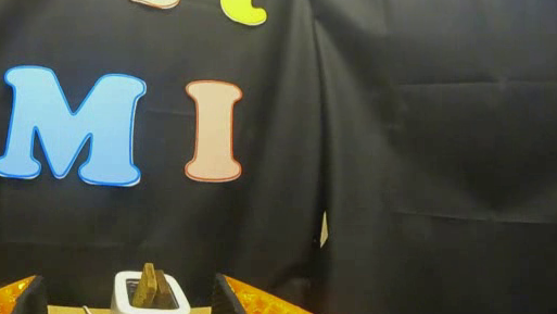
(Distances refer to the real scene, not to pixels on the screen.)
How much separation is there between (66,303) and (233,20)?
1027mm

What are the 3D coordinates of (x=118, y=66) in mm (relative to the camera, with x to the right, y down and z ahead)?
(-387, -259, 773)

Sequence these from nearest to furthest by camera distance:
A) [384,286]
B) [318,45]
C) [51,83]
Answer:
[51,83] → [384,286] → [318,45]

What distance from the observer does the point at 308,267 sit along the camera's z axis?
1045mm

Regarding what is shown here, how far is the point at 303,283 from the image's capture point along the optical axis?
1.03 m

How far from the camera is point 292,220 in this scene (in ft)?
3.35

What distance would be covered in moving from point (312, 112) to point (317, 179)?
23.2cm

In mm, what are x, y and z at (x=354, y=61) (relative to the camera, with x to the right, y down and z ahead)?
(267, -331, 1079)

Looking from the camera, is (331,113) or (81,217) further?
(331,113)

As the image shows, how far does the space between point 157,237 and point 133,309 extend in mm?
378

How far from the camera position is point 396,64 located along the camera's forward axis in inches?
39.32

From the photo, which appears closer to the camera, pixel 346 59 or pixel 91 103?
pixel 91 103

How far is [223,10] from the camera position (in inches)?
38.61

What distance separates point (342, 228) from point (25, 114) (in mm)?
899

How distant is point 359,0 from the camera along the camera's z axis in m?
1.10

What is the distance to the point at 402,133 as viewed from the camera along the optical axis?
960 mm

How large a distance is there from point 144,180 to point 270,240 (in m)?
0.42

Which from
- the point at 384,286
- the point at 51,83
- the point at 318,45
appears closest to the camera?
the point at 51,83

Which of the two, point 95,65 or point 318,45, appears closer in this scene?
point 95,65

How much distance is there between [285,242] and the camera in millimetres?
1007

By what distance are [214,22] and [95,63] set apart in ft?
1.30

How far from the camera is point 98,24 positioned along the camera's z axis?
2.438ft

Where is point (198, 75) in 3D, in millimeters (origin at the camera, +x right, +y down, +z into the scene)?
(-211, -252, 907)
